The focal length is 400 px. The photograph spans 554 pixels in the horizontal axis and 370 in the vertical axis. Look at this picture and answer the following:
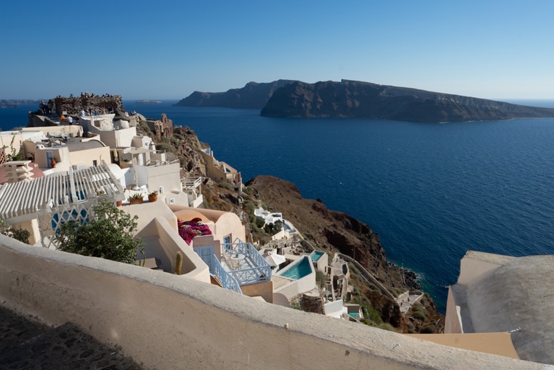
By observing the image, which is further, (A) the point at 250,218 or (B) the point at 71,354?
(A) the point at 250,218

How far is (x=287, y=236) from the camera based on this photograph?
30956mm

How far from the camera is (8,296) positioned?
193 inches

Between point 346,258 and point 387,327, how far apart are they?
46.0ft

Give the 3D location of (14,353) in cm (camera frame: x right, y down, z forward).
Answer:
(-237, 153, 387)

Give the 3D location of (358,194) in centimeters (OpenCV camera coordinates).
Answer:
(1176, 140, 5721)

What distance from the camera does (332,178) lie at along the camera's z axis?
6605cm

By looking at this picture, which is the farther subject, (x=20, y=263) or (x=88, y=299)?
(x=20, y=263)

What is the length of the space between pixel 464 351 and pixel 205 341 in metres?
1.73

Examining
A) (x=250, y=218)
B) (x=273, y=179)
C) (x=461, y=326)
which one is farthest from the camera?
(x=273, y=179)

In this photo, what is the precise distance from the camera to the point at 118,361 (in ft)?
11.7

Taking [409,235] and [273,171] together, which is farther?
[273,171]

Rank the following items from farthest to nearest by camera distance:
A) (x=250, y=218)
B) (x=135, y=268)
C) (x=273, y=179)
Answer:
(x=273, y=179) → (x=250, y=218) → (x=135, y=268)

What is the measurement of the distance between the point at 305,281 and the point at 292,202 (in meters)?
30.2

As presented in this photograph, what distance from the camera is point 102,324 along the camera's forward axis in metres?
3.80

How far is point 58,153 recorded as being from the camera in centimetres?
1482

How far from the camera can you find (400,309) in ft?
83.6

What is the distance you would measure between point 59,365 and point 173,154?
25.6 meters

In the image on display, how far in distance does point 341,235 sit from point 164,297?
3725cm

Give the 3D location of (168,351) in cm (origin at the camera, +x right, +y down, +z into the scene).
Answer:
(-84, 129, 321)

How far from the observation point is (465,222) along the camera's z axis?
143 feet

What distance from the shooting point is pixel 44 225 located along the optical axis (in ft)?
26.7

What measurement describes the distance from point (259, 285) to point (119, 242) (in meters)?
6.59
